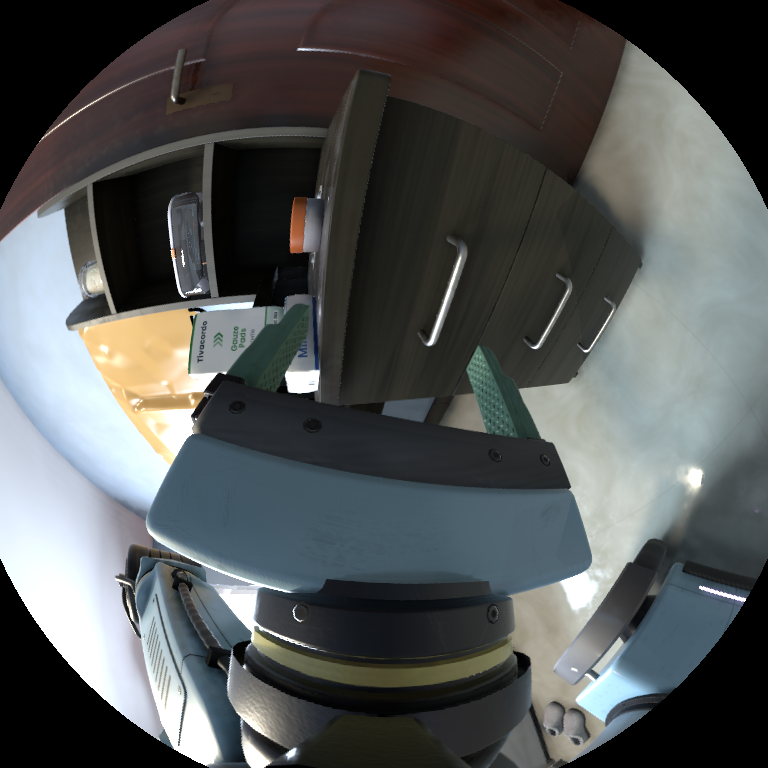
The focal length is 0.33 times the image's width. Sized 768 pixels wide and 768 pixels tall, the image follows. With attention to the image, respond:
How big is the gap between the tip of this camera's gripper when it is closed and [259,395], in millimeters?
101

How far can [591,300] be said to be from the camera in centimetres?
33.1

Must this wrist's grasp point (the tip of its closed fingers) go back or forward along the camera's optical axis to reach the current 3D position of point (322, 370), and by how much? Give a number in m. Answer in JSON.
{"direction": "forward", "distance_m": 0.091}

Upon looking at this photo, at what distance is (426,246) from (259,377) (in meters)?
0.205

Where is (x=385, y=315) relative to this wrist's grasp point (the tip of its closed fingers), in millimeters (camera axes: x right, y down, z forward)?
(-4, -45, 115)

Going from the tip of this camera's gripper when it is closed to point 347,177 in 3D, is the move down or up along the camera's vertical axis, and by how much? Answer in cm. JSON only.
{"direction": "up", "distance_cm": 10.7}

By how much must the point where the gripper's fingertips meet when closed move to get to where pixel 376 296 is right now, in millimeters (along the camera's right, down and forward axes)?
(-13, -60, 96)

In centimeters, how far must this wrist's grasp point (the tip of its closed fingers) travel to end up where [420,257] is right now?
12.5

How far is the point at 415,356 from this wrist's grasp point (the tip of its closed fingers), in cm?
17.4

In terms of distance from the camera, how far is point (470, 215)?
20.1 centimetres

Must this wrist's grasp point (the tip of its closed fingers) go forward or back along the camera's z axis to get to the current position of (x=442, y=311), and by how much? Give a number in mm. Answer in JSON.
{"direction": "forward", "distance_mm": 92}

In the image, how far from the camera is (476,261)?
0.241 meters

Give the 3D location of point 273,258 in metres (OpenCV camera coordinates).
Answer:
(-0.249, -0.283, 0.487)

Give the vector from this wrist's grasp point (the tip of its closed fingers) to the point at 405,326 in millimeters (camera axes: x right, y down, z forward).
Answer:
(18, -37, 133)

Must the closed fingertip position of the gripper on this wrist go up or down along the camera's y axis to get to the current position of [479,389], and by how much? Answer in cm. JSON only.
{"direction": "down", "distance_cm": 3.1}

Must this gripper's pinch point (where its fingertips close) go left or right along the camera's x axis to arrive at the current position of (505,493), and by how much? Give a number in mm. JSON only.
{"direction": "right", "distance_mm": 25}

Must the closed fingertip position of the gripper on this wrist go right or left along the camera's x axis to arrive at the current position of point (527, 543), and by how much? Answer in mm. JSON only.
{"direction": "right", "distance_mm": 28}

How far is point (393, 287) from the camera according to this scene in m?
0.243

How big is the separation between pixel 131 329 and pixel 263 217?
468mm

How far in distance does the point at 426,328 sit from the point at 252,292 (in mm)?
327
